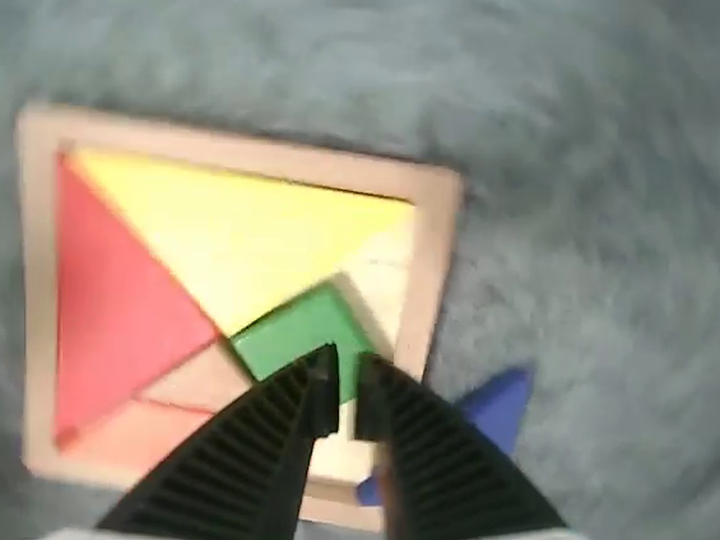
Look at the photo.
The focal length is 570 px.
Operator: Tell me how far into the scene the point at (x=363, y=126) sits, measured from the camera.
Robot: 16.9 centimeters from the camera.
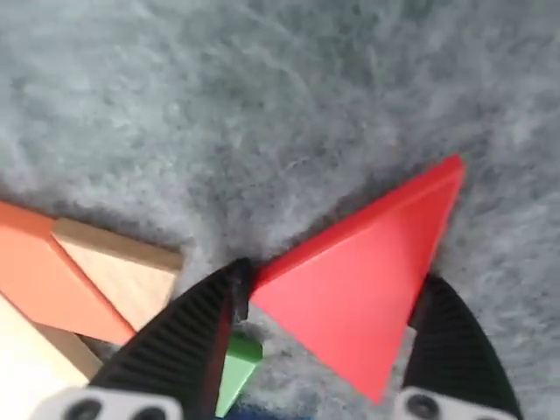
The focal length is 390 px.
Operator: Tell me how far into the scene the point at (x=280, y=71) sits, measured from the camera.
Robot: 8.7 centimeters from the camera.
